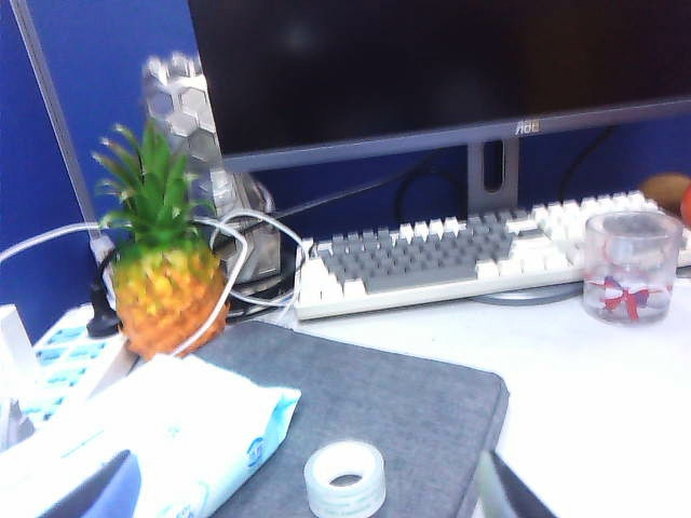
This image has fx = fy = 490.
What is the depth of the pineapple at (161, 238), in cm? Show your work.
Actual size ≈ 19.6 cm
Edge pixels: (144, 128), (178, 345)
Size in pixels = sqrt((178 - 144)^2 + (345 - 128)^2) = 220 px
Distance = focal length * actual size / size in pixels = 490 * 19.6 / 220 = 43.7 cm
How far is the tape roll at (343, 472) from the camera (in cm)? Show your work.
Actual size ≈ 4.5 cm
Edge pixels: (306, 479), (384, 479)
Size in pixels = 384 - 306 = 78 px
Distance = focal length * actual size / size in pixels = 490 * 4.5 / 78 = 28.3 cm
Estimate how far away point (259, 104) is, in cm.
47.1
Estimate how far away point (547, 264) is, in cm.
51.8
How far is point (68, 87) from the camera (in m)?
0.61
